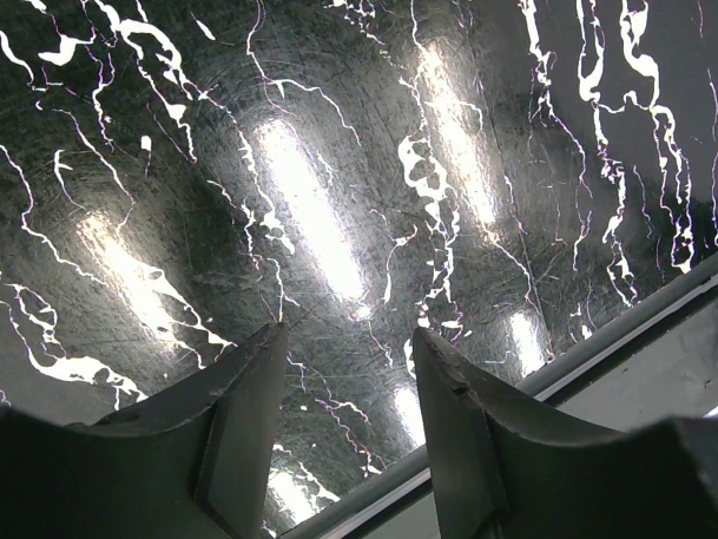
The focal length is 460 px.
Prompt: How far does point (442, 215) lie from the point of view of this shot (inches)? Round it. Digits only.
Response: 11

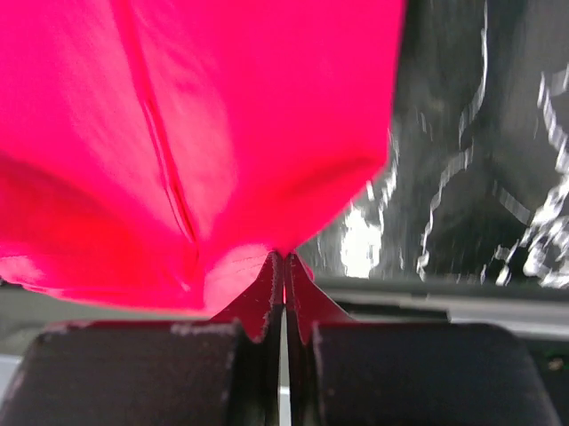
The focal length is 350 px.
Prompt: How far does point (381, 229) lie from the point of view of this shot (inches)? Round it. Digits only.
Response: 8

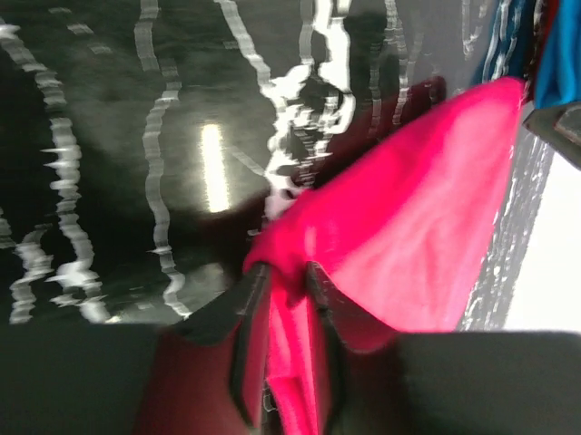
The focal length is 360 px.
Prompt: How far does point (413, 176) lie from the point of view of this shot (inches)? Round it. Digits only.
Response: 7

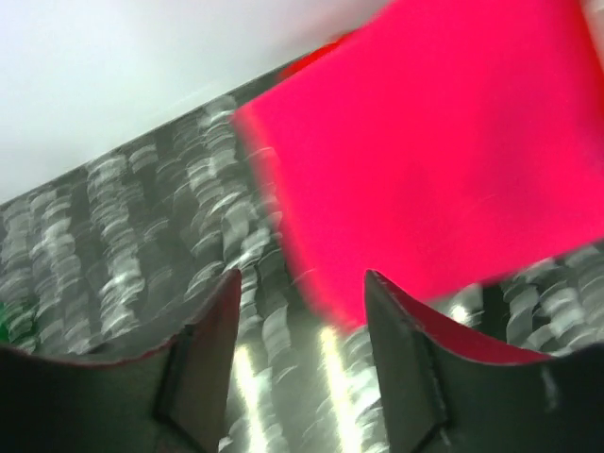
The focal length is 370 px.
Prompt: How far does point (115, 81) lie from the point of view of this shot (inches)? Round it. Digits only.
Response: 15

